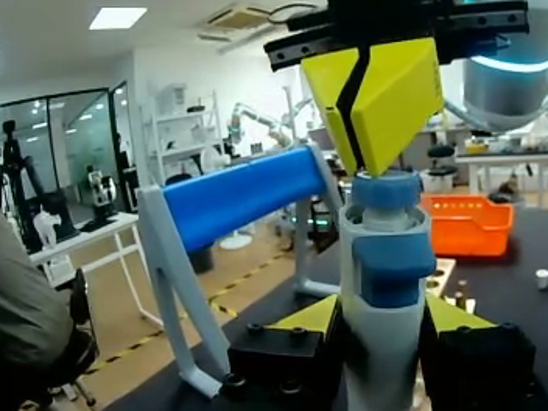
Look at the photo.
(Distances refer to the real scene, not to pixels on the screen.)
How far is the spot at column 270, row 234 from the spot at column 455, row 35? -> About 333 centimeters.
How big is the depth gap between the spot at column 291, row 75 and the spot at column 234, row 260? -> About 371 centimeters.
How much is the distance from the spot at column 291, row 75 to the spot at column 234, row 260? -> About 493 centimeters.
